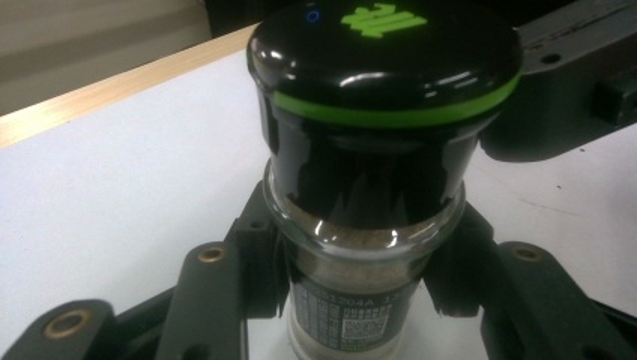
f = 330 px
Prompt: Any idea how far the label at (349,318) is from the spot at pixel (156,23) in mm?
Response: 1614 mm

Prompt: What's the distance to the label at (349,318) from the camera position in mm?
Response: 70 mm

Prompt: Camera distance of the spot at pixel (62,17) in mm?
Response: 1092 mm

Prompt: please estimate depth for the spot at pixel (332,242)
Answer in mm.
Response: 57 mm

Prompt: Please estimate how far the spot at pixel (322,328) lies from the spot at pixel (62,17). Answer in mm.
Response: 1457 mm

